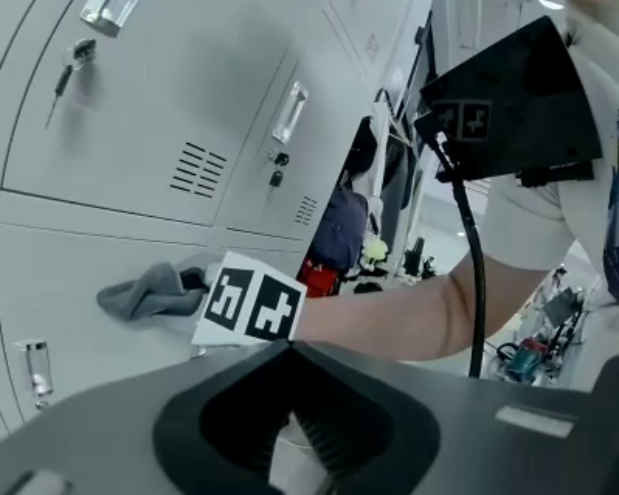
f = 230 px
Query: How long would a straight line from the cloth located at (154, 290) to the point at (115, 157) be in mm? Roughly is fine.
Result: Straight line: 158 mm.
Query: Could you tell me how far apart the point at (236, 200) and the point at (196, 53) really are in mm? Roughly is fine.
Result: ~208 mm
Query: Depth estimate for the point at (397, 345), please. (in mm) Roughly is fine.
Result: Looks like 261 mm.
Query: Would you say the point at (196, 53) or the point at (311, 267) is farther from the camera?
Result: I'd go with the point at (311, 267).
Query: How far is the cloth located at (154, 290) from me, looking through this camera in mm? Roughly is fine.
Result: It's roughly 245 mm from the lens.
Query: I'm checking: the point at (346, 179) further than 1800 mm from the camera? Write 1 for yes and 0 for no.
Result: 0
